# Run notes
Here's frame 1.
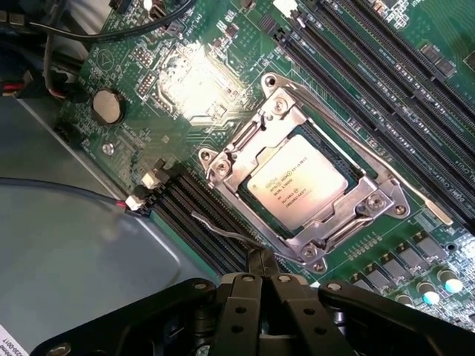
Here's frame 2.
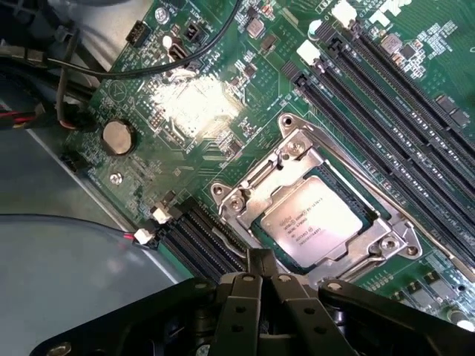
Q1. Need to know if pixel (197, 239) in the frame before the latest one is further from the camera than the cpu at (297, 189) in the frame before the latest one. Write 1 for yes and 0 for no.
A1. 1

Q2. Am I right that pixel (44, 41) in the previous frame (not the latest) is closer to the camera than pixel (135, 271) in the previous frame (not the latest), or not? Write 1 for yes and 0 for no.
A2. 0

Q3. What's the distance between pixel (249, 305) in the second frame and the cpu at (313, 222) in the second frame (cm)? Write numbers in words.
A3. eight centimetres

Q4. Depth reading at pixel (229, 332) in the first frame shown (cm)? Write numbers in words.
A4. eight centimetres

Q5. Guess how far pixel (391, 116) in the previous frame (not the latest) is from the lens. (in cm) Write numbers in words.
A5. fourteen centimetres

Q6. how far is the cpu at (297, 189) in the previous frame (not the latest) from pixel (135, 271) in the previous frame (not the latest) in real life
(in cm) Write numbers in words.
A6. ten centimetres

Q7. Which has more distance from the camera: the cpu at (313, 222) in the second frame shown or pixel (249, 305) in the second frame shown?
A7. the cpu at (313, 222) in the second frame shown

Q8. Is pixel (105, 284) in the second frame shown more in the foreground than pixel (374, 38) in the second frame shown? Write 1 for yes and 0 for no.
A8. 0

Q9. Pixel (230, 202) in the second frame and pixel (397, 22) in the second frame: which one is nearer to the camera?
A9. pixel (397, 22) in the second frame

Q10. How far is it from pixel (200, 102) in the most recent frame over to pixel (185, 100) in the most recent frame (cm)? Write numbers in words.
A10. one centimetre

